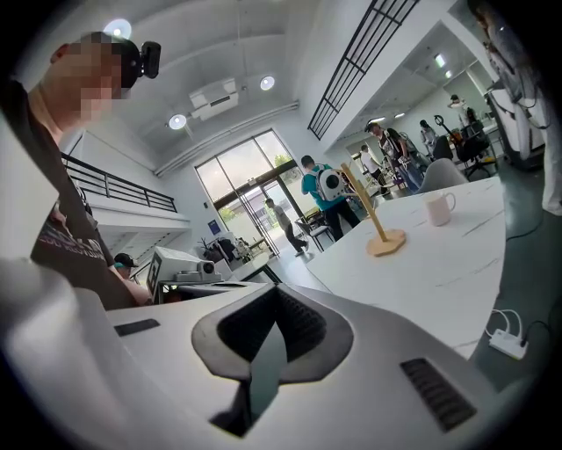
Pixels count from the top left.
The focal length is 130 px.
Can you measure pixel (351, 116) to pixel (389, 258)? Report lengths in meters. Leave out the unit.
4.12
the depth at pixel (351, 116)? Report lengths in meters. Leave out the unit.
2.74
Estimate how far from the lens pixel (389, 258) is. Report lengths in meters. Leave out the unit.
0.34
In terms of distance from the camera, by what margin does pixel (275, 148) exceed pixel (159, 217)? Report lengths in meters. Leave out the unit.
1.97
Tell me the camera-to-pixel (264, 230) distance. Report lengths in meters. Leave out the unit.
4.35
